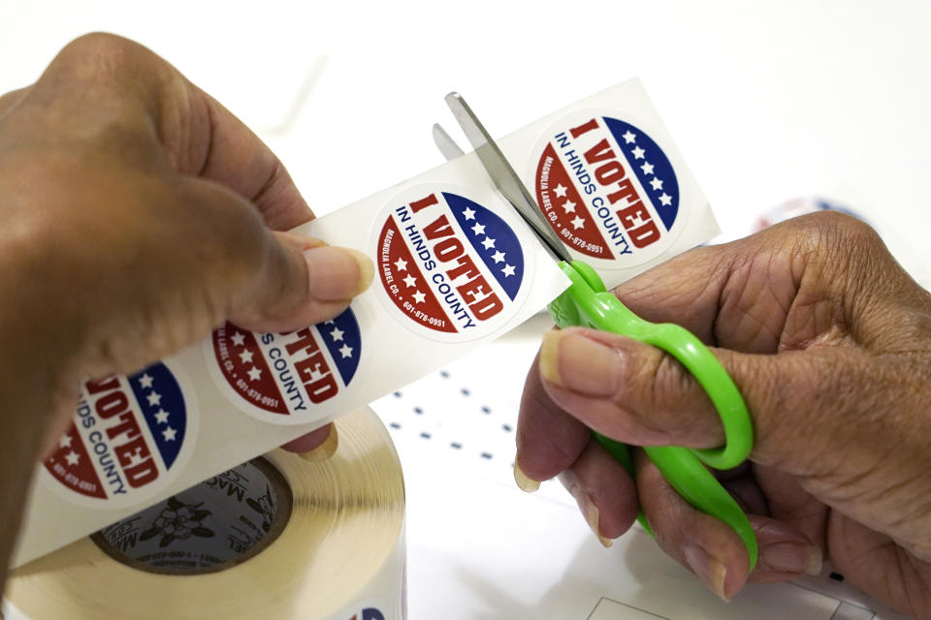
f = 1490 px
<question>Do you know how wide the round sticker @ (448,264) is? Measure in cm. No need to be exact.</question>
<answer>About 5 cm.</answer>
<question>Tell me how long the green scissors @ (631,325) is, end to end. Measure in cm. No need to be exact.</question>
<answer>About 16 cm.</answer>
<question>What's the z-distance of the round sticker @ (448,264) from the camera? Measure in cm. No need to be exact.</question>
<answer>About 43 cm.</answer>
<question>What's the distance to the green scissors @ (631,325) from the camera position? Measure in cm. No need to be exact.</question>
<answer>About 41 cm.</answer>
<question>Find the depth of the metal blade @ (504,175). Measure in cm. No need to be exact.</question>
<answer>About 44 cm.</answer>
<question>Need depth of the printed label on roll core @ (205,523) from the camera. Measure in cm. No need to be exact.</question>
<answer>About 45 cm.</answer>
